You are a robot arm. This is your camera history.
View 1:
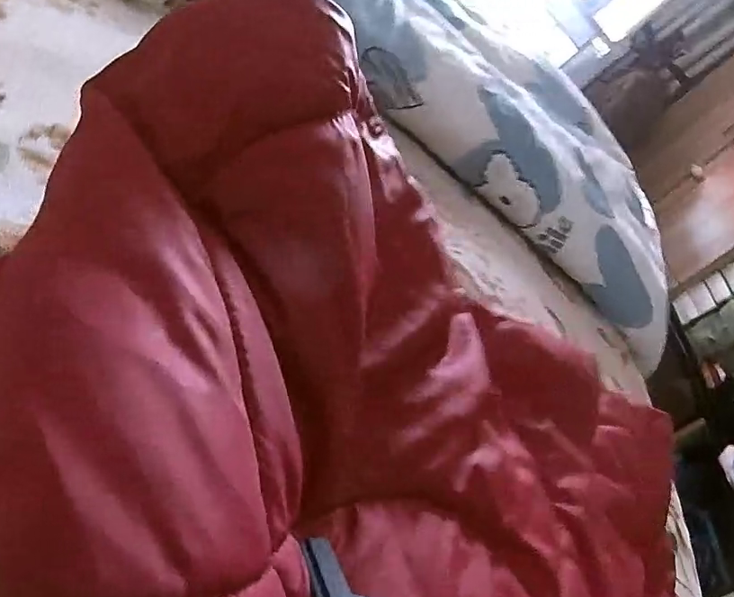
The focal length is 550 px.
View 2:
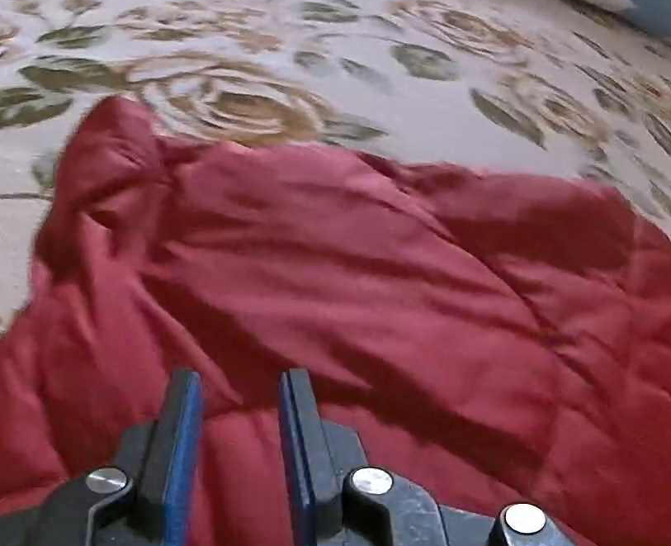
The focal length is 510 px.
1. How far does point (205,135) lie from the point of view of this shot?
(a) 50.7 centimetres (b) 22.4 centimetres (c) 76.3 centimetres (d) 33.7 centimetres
d
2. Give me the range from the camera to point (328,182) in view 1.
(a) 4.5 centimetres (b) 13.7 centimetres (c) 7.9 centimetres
b
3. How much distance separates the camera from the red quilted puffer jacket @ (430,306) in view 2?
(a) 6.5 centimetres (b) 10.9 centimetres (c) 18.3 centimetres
c
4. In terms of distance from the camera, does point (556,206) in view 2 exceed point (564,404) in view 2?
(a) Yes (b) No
a
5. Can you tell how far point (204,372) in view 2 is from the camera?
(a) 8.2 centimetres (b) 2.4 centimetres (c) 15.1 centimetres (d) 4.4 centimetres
c
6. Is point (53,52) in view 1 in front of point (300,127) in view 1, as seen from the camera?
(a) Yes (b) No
b
